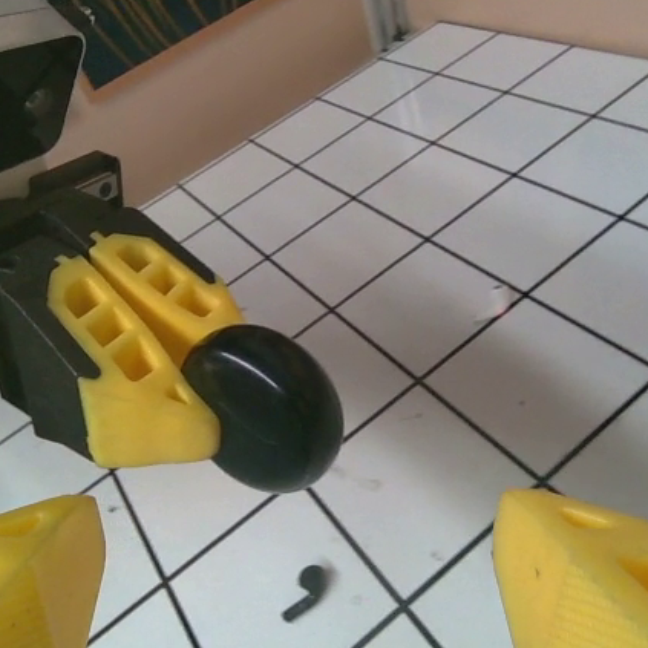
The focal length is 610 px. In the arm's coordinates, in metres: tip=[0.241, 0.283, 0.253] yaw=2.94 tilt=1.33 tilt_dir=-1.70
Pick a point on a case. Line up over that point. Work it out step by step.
Case: at (262, 408)
Where the gripper would land: below the picture
Error right in the picture ≈ -0.017 m
Error up in the picture ≈ 0.051 m
Picture right, in the arm's axes = (cos(yaw), sin(yaw)) = (cos(2.94), sin(2.94)) = (-0.980, 0.200)
Picture up, in the arm's axes = (-sin(yaw), cos(yaw)) = (-0.200, -0.980)
Move = error right * picture right + error up * picture up = -0.017 * (-0.980, 0.200) + 0.051 * (-0.200, -0.980) = (0.006, -0.053) m
New position = tip + move = (0.241, 0.283) + (0.006, -0.053) = (0.247, 0.230) m
Distance to move = sqrt(0.006^2 + (-0.053)^2) = 0.053 m
Lined up to begin with (within 0.02 m)? 0.053 >= 0.02, so no
